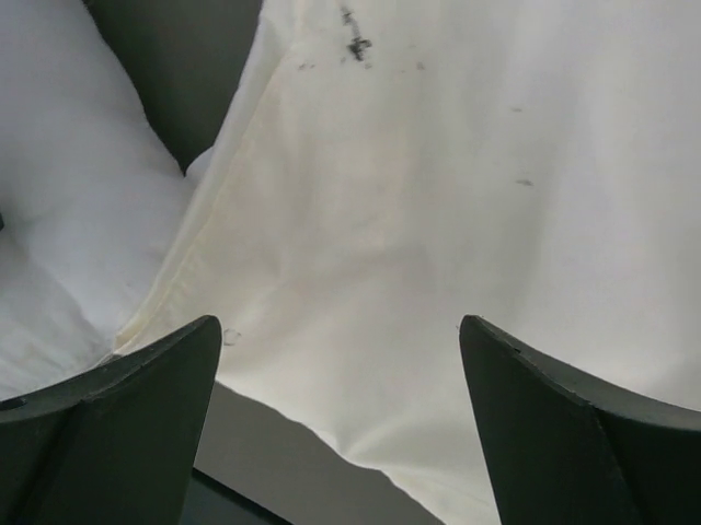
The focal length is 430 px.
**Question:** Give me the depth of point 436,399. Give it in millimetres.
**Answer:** Its depth is about 267 mm.

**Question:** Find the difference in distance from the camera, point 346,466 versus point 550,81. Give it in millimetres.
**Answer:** 82 mm.

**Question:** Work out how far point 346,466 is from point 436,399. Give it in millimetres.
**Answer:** Close to 86 mm.

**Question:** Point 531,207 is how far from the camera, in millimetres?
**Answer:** Close to 226 mm.

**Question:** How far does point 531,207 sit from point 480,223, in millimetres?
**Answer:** Just about 29 mm.

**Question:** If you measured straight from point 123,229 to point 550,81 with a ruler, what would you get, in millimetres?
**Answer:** I get 239 mm.

